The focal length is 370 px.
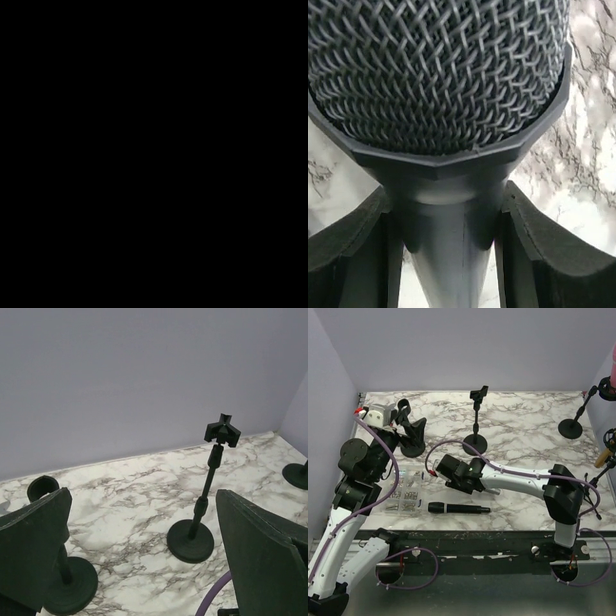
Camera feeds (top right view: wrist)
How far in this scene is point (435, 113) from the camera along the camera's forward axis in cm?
7.1

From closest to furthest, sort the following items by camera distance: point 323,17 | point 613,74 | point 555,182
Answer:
point 323,17 < point 613,74 < point 555,182

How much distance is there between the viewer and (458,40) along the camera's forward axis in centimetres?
6.4

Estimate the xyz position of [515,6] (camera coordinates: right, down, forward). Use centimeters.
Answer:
(0.9, -2.6, 6.4)

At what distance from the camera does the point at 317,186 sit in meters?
0.202

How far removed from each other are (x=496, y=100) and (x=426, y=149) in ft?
0.058

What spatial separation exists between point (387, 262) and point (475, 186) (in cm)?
3.6

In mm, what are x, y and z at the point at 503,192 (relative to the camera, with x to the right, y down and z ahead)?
(12, 11, 107)

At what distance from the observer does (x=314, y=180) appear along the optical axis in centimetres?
20.0

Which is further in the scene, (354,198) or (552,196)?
(552,196)

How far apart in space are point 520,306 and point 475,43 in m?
0.053

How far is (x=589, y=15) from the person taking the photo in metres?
0.212

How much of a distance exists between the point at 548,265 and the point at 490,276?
0.260 meters

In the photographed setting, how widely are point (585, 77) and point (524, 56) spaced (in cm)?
18.2

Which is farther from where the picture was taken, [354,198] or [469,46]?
[354,198]

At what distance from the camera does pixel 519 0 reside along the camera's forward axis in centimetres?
6.3

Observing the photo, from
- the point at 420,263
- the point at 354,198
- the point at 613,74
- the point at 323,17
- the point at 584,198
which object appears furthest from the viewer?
the point at 584,198

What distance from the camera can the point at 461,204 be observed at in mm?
94

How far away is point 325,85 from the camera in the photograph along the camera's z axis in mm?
75

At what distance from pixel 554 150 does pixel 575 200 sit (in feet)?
0.206

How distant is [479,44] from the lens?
65 mm

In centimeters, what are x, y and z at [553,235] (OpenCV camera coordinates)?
(2.1, 1.9, 8.7)

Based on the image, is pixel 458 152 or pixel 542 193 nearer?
pixel 458 152
